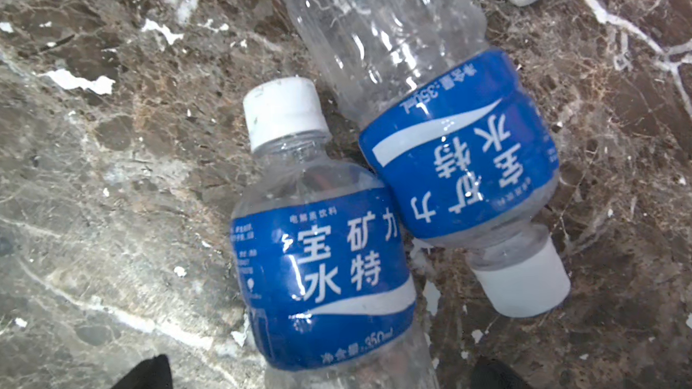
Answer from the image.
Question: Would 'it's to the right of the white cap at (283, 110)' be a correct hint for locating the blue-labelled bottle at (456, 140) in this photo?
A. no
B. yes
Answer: B.

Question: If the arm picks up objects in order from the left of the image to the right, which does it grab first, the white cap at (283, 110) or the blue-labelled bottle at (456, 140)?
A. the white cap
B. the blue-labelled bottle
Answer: A.

